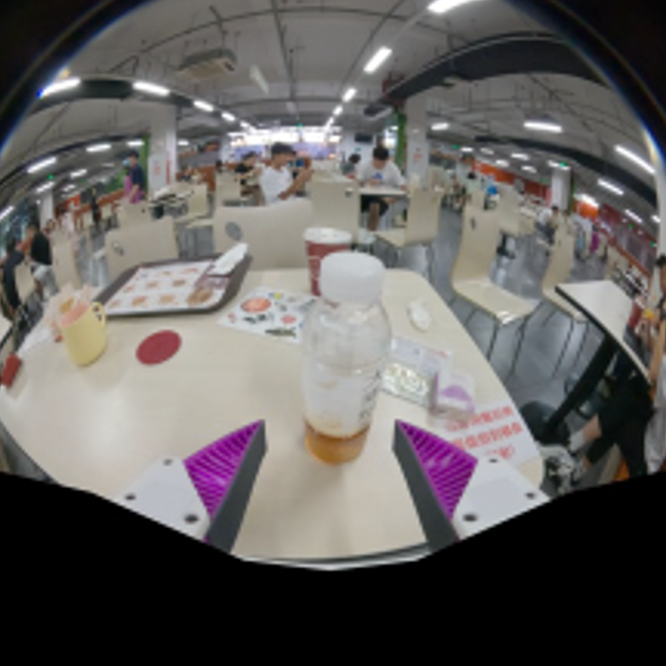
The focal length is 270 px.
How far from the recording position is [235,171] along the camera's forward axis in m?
3.978

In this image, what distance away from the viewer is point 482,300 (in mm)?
1226

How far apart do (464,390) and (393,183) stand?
2820mm

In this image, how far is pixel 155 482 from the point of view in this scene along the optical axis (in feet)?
0.238

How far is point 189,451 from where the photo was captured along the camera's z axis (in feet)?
0.835

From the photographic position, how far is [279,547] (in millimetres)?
181

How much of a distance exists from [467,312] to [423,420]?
6.920 ft

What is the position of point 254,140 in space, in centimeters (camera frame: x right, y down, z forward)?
(-227.4, -557.3, 607.9)

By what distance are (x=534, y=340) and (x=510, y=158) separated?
7.228 metres

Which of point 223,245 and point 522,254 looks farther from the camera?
point 522,254

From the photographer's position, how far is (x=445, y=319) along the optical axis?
1.632 ft

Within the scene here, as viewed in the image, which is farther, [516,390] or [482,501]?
[516,390]

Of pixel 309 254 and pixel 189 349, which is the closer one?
pixel 189 349

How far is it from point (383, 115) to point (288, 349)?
27.457 ft

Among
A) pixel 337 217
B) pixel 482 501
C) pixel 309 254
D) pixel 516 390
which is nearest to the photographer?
pixel 482 501

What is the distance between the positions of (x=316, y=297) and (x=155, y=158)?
7583 mm

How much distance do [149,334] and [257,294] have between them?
24.0 cm

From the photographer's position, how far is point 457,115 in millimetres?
4798

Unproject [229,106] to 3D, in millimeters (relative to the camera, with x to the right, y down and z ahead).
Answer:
(-2872, -6292, 4978)

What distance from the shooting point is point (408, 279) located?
0.636m

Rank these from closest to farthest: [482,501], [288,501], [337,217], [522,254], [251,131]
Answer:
[482,501] < [288,501] < [337,217] < [522,254] < [251,131]

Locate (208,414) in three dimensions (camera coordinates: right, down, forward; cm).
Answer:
(-15.6, 10.3, 30.1)

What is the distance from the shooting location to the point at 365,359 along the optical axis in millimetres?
176
